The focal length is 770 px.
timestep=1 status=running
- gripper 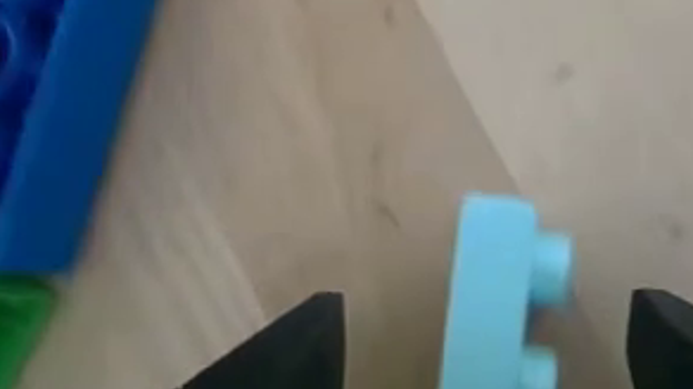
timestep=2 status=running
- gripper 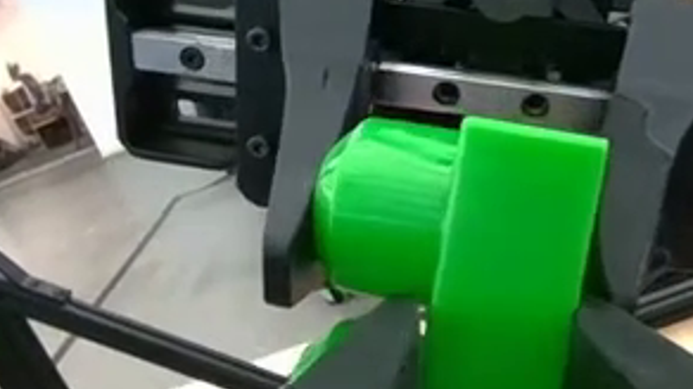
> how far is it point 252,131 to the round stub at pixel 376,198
7.3 centimeters
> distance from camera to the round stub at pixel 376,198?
10.4 centimeters
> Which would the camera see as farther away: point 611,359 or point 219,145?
Point 219,145
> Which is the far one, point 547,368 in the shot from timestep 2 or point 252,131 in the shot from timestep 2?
Point 252,131 in the shot from timestep 2
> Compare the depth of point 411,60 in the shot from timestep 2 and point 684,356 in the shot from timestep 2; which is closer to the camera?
Point 684,356 in the shot from timestep 2
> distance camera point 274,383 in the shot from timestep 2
63.9 centimeters
